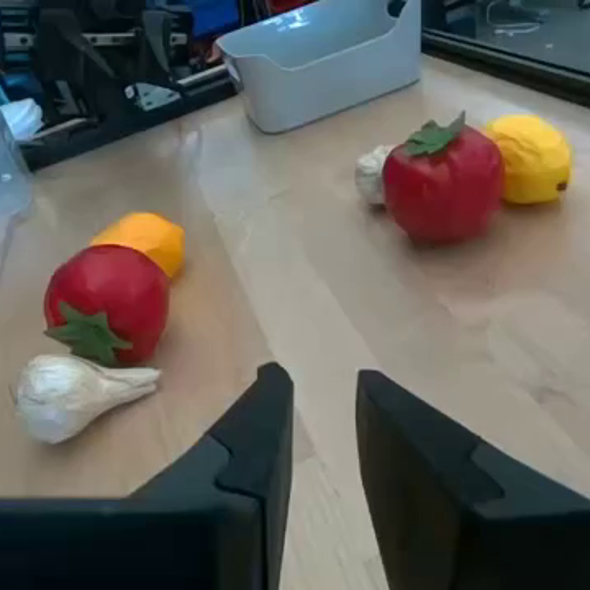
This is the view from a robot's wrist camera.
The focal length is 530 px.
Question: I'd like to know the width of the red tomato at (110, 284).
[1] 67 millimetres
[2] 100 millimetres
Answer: 1

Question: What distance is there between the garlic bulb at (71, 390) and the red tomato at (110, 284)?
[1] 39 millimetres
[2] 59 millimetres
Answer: 2

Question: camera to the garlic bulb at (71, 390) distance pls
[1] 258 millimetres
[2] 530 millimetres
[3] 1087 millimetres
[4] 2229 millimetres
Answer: 1

